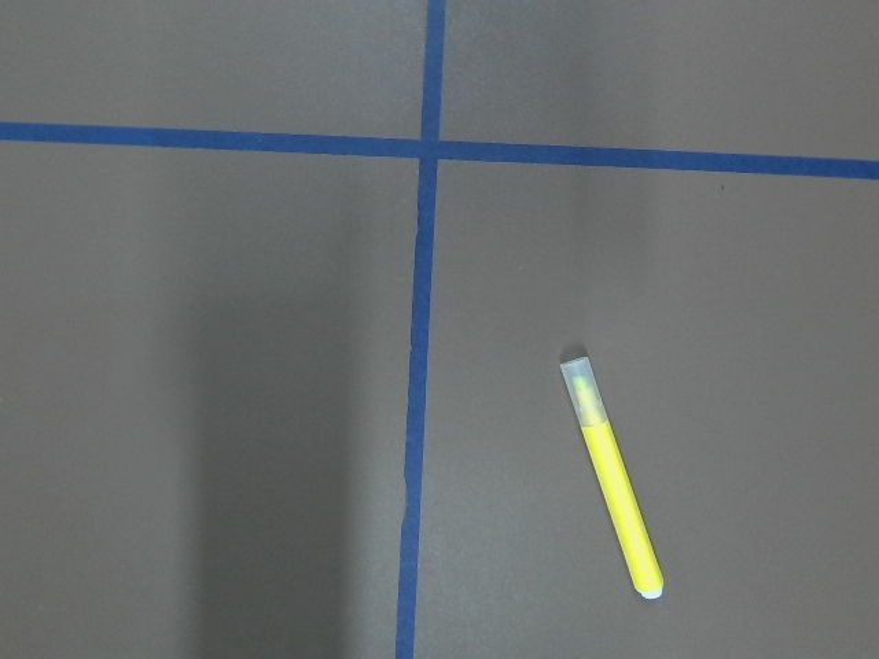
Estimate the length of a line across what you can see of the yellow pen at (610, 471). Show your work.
Physical size ≈ 13.7 cm
Endpoints: (572, 360), (653, 597)
Apparent size = √((653 − 572)² + (597 − 360)²) = 250 px
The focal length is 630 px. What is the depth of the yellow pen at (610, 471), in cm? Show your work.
Depth = focal length × physical size ÷ apparent size = 630 × 13.7 ÷ 250 = 34.5 cm
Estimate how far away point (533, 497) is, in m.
0.35
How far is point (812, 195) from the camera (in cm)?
34.3
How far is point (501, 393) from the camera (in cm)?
34.8
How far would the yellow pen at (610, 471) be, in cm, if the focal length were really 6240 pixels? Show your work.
Depth = focal length × physical size ÷ apparent size = 6240 × 13.7 ÷ 250 = 342.0 cm
